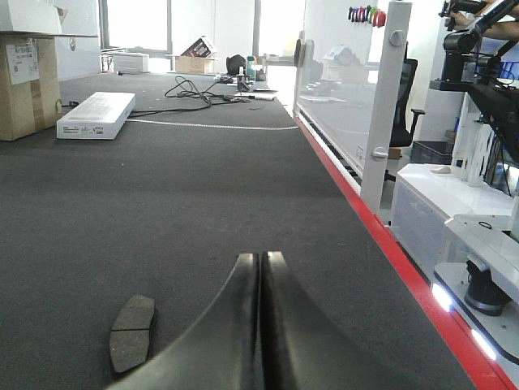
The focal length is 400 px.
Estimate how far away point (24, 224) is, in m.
0.575
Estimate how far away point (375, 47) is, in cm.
76.3
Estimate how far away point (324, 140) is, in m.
1.240
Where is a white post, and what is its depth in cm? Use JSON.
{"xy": [382, 106], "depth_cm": 71.9}
